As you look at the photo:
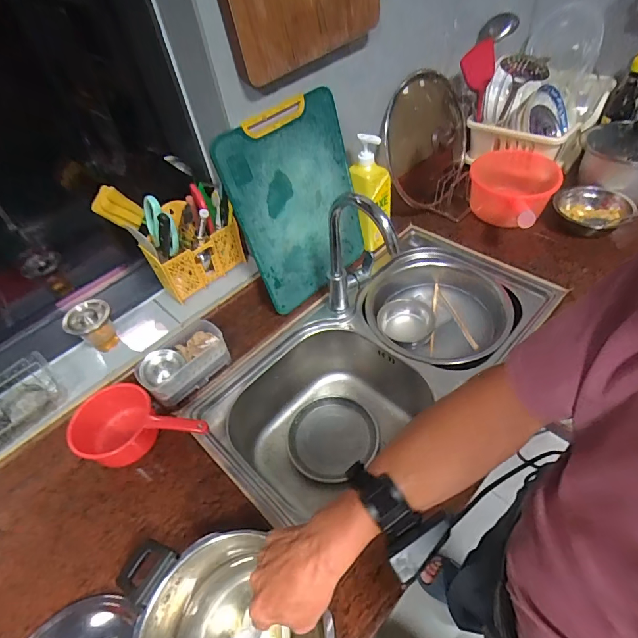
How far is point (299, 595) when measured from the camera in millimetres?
375

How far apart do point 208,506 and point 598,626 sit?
1.769 ft

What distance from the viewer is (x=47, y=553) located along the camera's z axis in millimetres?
639

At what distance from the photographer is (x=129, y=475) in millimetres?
714

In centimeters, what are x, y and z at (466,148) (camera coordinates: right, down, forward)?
(41.0, -47.6, 112.7)

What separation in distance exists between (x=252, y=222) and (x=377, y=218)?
0.783 feet

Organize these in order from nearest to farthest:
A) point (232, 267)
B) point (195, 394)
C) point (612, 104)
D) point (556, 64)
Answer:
point (195, 394) < point (232, 267) < point (612, 104) < point (556, 64)

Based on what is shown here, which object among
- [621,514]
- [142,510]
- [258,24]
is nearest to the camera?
[621,514]

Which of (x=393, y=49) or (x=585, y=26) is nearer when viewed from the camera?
(x=393, y=49)

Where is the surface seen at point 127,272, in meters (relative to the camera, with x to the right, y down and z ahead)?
(-0.415, -0.100, 0.874)

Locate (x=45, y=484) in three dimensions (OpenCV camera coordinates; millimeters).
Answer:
(-484, 292, 714)

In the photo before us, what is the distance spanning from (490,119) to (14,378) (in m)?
1.262

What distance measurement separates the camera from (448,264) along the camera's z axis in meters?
1.010

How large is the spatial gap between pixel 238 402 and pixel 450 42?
108.5 centimetres

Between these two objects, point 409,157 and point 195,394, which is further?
point 409,157

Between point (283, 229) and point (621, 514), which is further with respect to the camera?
point (283, 229)

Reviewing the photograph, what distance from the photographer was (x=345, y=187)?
3.007ft

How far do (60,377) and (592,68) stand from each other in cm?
152.6

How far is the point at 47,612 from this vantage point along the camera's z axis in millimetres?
585

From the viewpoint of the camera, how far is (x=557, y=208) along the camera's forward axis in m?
1.008

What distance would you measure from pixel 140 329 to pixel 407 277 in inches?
43.82

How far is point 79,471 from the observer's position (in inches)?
28.18

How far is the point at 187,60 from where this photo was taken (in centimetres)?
65.5
